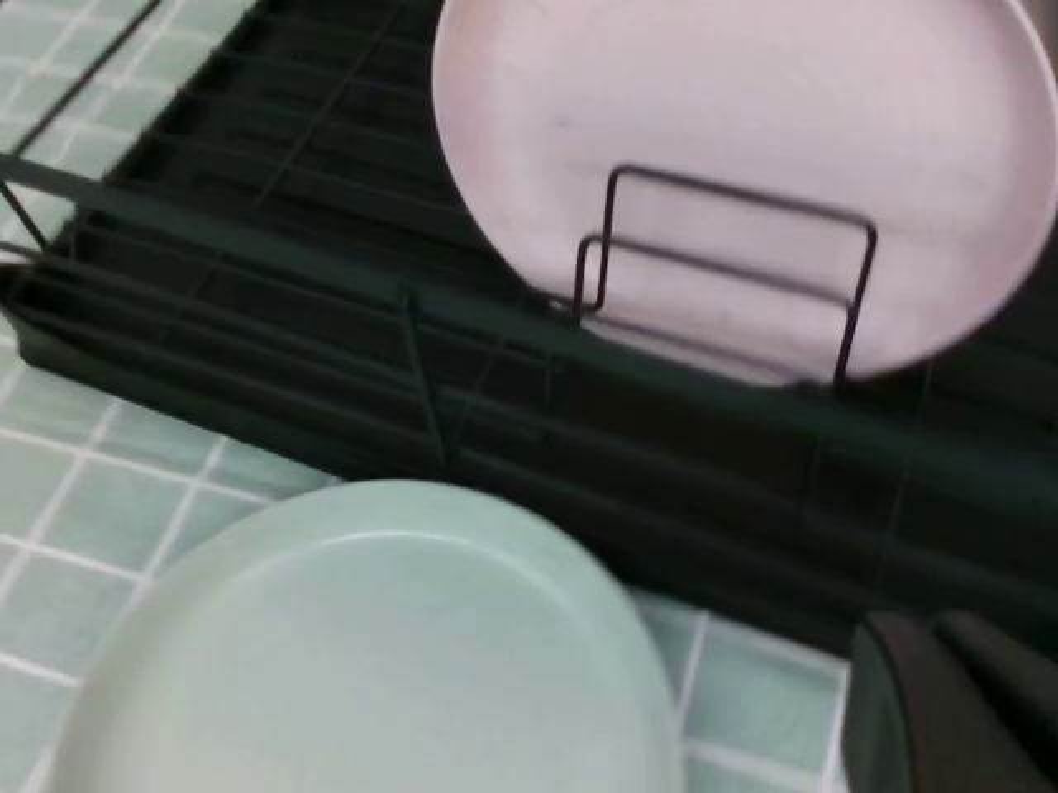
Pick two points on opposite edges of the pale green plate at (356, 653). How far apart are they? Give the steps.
Physical size: about 18.6 cm
Opposite edges: (109, 636), (650, 636)
Size in the image = 650 - 109 = 541 px
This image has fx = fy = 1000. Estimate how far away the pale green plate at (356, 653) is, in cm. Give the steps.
Distance = focal length * physical size / size in the image = 1000 * 18.6 / 541 = 34.4 cm
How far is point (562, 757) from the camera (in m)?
0.33
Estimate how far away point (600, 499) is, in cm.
36.4
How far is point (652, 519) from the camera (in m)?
0.36
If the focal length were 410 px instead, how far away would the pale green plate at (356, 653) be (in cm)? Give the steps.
Distance = focal length * physical size / size in the image = 410 * 18.6 / 541 = 14.1 cm
